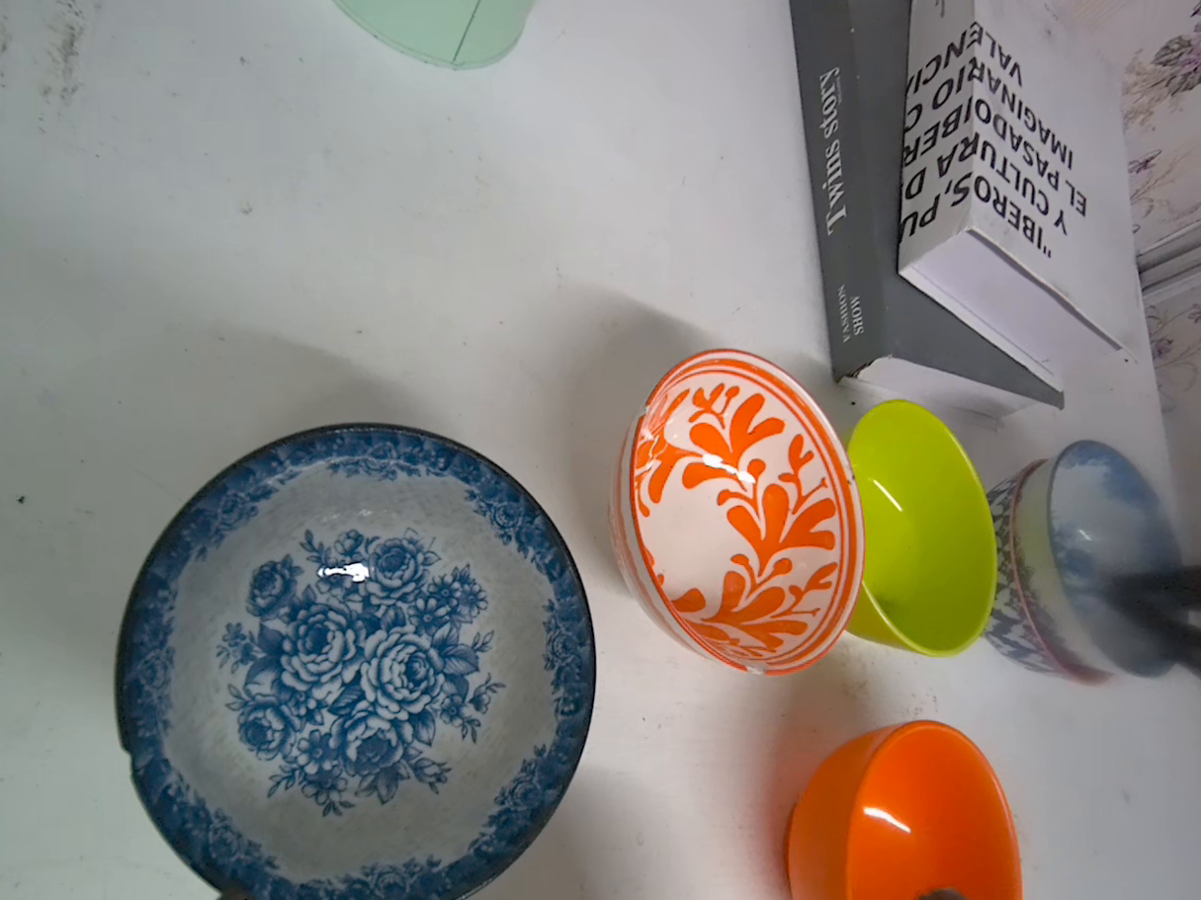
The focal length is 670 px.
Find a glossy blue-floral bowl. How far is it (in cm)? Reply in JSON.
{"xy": [353, 677], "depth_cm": 21.1}
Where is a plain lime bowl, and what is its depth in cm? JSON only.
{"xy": [926, 595], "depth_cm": 34.1}
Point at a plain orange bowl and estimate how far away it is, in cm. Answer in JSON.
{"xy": [900, 817], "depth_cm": 30.7}
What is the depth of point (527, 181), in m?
0.29
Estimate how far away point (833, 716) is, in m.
0.33
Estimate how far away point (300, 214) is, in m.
0.24
